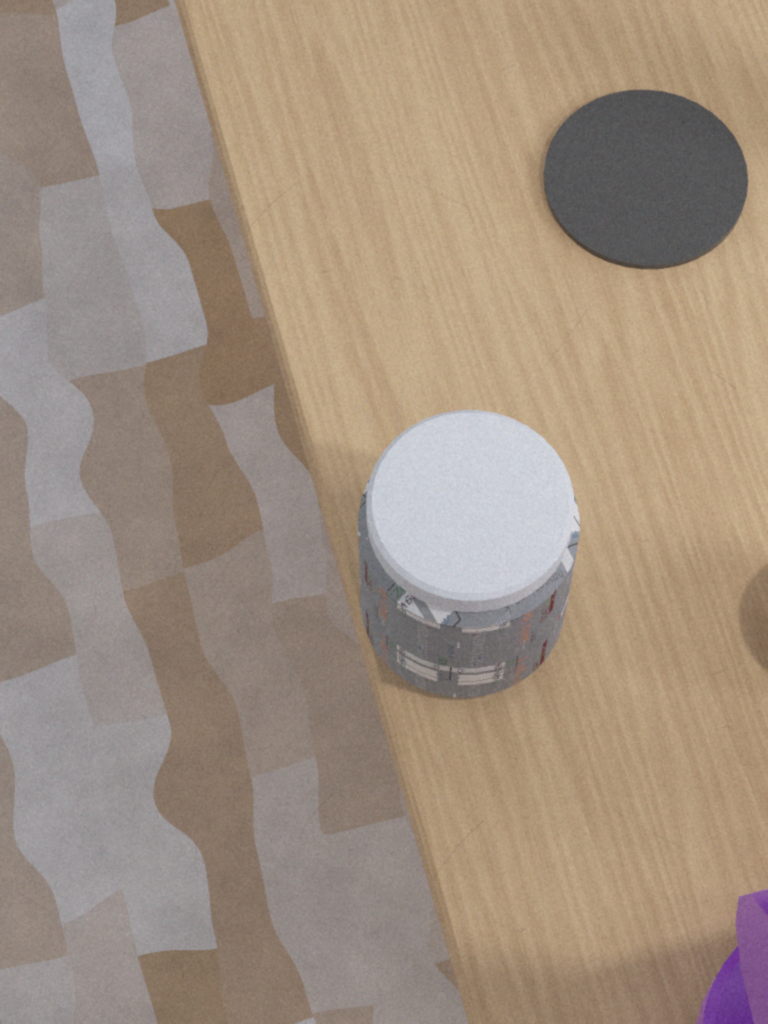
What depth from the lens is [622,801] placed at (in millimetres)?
892

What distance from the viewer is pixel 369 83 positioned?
102.2cm

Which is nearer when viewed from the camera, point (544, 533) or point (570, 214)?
point (544, 533)

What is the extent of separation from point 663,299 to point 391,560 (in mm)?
221

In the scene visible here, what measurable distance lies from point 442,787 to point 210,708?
28.67 inches

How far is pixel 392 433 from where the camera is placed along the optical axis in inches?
37.58

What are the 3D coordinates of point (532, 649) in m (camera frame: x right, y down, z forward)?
(0.056, 0.052, 0.879)

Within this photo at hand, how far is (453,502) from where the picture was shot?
0.830m

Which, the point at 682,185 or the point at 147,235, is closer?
the point at 682,185

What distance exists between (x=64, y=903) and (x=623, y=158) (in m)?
0.758

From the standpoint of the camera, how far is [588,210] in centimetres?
99.1

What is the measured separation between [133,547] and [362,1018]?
370 millimetres

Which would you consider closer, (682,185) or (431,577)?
(431,577)

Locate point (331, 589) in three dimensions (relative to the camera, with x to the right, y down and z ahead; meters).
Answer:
(-0.037, 0.054, 1.643)

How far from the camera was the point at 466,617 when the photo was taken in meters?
0.831

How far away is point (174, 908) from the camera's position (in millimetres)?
1553

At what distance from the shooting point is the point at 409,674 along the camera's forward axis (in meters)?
0.897
